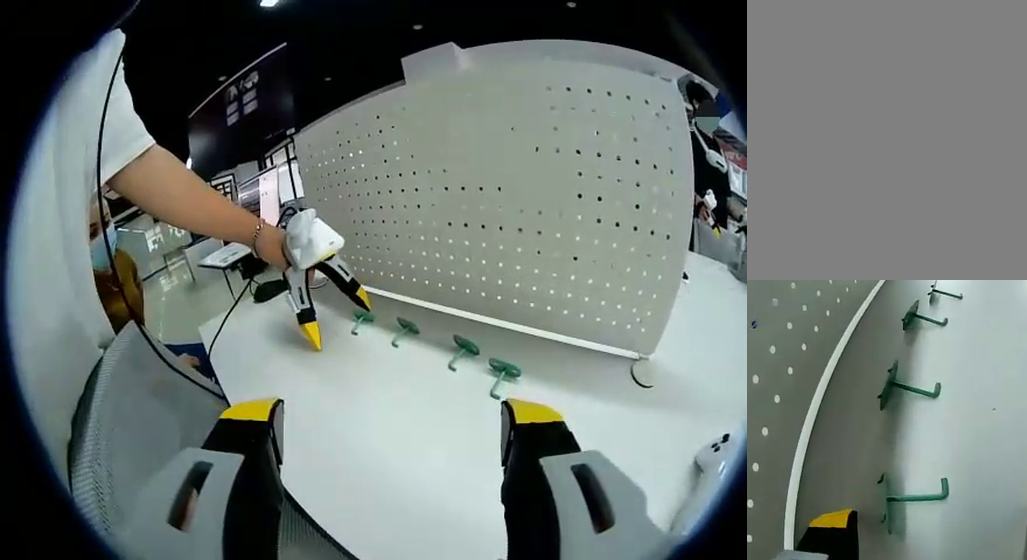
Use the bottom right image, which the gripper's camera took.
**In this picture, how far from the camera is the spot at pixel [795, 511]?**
The distance between the lens and the spot at pixel [795, 511] is 14.3cm.

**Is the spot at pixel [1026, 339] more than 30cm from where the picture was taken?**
no

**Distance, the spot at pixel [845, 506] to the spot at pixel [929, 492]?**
The direct distance between the spot at pixel [845, 506] and the spot at pixel [929, 492] works out to 6.4cm.

